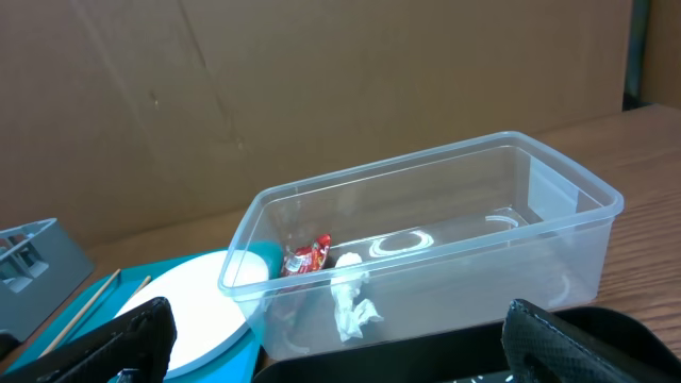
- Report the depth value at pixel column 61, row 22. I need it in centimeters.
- approx. 50.6 cm
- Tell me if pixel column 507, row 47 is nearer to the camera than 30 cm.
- nope
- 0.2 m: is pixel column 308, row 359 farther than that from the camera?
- yep
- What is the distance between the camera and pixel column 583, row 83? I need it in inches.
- approx. 22.9 in
